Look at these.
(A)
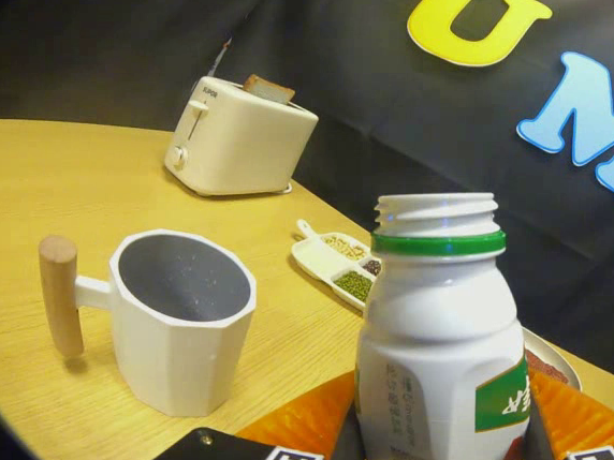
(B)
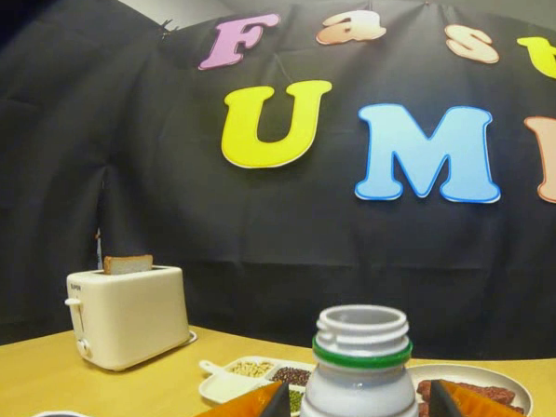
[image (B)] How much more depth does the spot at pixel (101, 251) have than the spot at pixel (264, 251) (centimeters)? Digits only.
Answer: 24.3
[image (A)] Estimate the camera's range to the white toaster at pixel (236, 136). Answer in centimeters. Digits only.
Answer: 47.1
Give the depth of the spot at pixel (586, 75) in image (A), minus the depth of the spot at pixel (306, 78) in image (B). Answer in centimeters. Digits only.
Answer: -30.7
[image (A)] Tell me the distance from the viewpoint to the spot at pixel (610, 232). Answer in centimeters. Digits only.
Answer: 52.5
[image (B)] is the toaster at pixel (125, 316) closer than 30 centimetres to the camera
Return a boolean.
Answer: False
